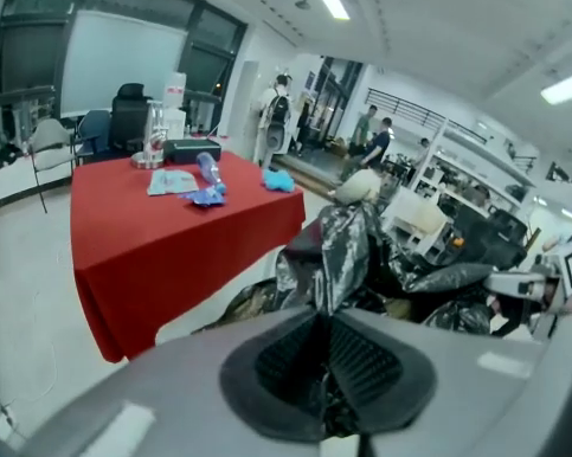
farther one between the spot at (x=327, y=181) and the spot at (x=287, y=153) ... spot at (x=287, y=153)
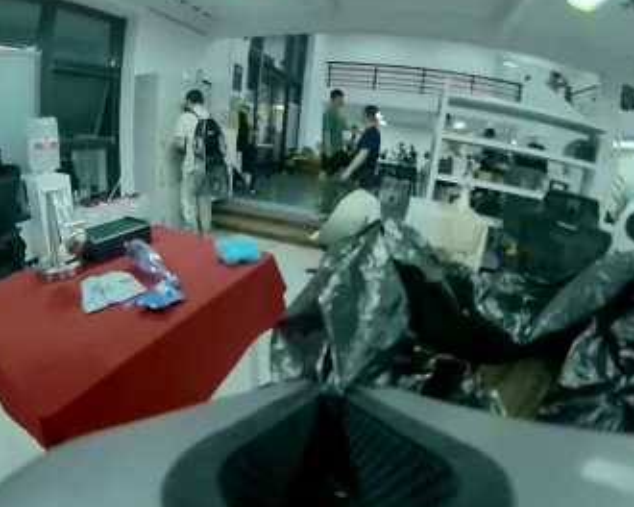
farther one between the spot at (x=156, y=306) and the spot at (x=231, y=0) ... spot at (x=231, y=0)
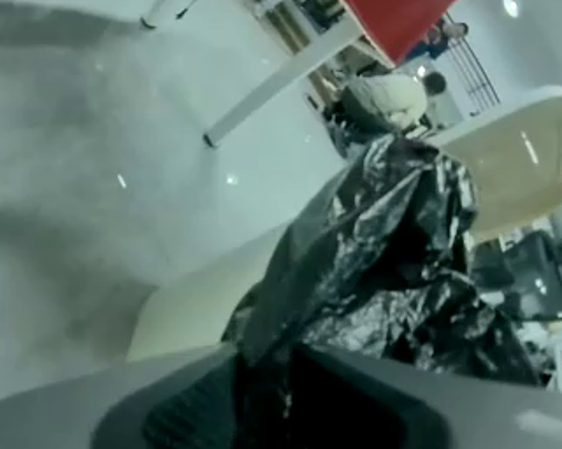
farther one between the spot at (x=141, y=188) and the spot at (x=383, y=121) ... spot at (x=383, y=121)
